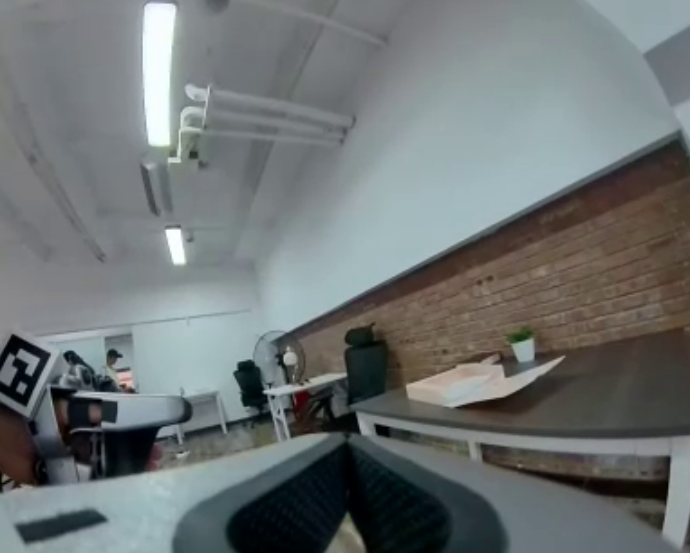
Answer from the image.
Which is the more distant of the spot at (403, 257) and the spot at (559, 165)?
[1] the spot at (559, 165) [2] the spot at (403, 257)
[2] the spot at (403, 257)
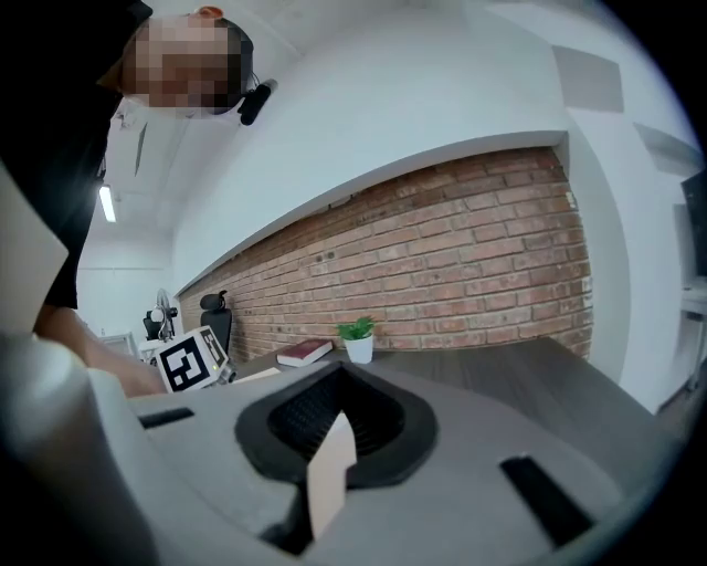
Which is the more distant of the spot at (333, 136) and the spot at (495, 344)?
[1] the spot at (495, 344) [2] the spot at (333, 136)
[2] the spot at (333, 136)
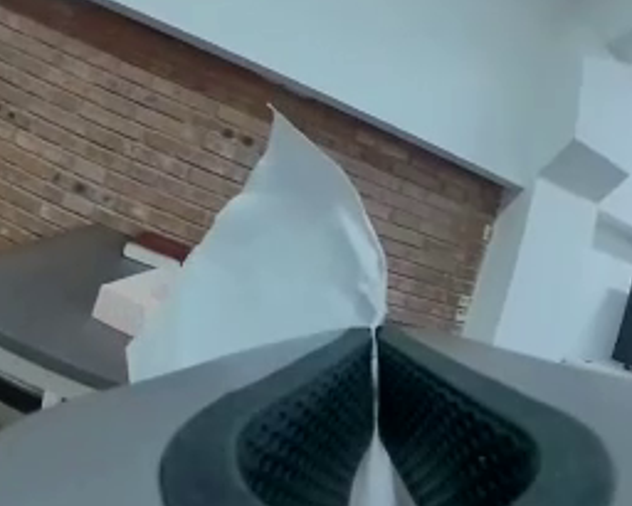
Which is the more distant of the spot at (324, 18) and the spot at (564, 245)?
[1] the spot at (564, 245) [2] the spot at (324, 18)
[1] the spot at (564, 245)
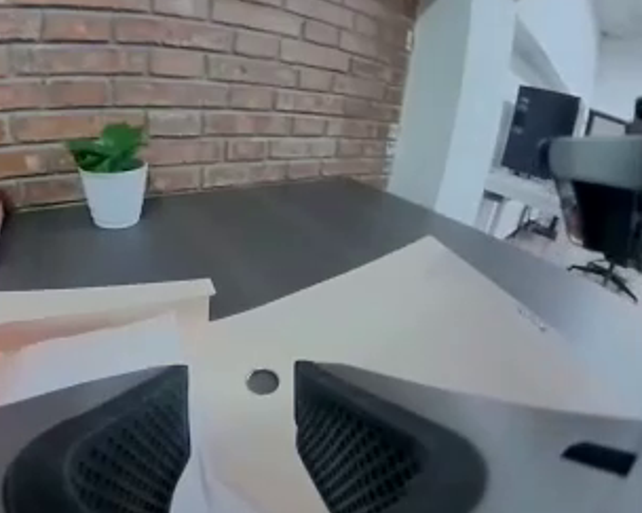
Which is the more distant of the spot at (446, 305) and the spot at (256, 70)?
[1] the spot at (256, 70) [2] the spot at (446, 305)
[1] the spot at (256, 70)
